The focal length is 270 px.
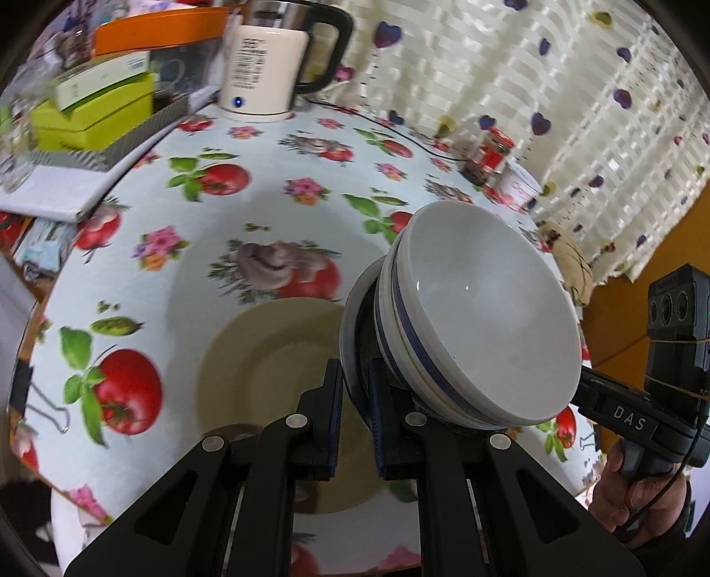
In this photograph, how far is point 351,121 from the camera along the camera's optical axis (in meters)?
0.492

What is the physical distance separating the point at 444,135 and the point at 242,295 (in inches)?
24.49

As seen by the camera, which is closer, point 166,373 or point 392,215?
point 166,373

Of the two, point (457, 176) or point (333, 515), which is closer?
point (333, 515)

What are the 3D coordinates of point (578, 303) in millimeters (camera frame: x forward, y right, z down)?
(636, 704, 18)

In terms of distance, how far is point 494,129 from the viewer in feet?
1.403

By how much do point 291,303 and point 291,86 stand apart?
40.1 cm

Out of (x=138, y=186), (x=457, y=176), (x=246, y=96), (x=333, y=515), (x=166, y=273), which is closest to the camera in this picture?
(x=333, y=515)

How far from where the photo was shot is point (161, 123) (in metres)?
0.294

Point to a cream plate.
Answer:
[248, 350]

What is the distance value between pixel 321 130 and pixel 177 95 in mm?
294

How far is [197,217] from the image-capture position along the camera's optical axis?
0.239 metres

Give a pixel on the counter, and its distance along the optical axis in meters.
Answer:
(267, 185), 0.295 meters

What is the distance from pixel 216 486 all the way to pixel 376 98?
67.6 cm

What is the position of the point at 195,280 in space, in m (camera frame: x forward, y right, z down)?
(0.207, -0.136, -0.015)

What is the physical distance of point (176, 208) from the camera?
9.29 inches

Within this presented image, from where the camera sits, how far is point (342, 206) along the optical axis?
318mm

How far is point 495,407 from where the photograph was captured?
7.6 cm

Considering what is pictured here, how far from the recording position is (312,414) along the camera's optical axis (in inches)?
3.28
